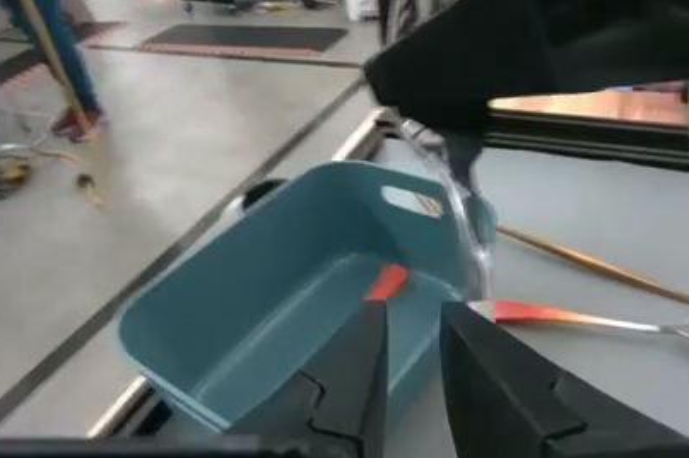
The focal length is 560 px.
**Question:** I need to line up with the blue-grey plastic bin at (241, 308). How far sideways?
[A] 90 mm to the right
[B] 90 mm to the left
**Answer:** B

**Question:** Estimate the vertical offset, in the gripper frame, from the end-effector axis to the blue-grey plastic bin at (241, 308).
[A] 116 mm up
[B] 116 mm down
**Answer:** B

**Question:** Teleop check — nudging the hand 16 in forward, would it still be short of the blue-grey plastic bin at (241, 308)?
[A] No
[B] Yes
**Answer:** A

